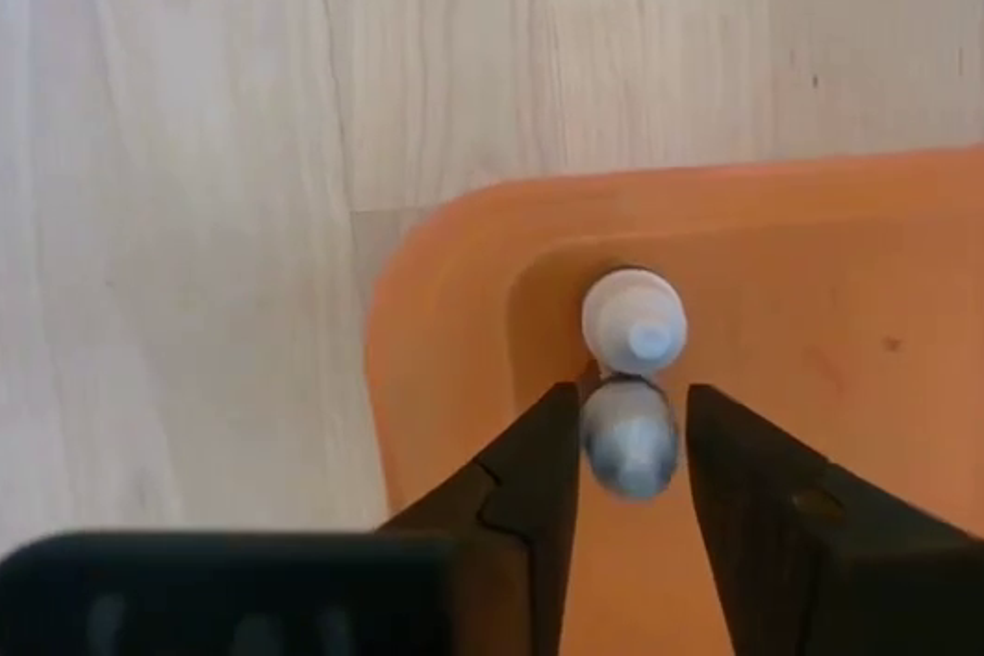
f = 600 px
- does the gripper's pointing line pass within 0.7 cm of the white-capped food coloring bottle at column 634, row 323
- nope
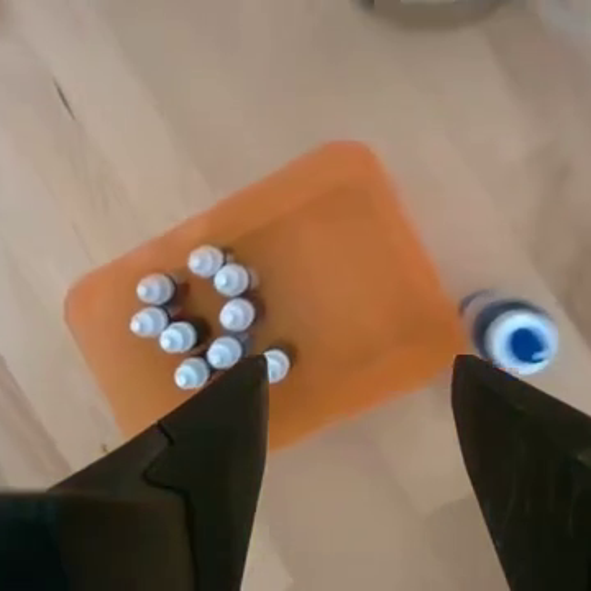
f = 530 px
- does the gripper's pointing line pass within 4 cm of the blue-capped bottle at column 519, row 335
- nope
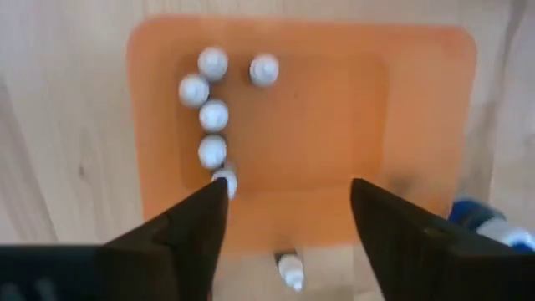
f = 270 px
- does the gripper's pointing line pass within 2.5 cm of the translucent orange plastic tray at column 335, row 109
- nope
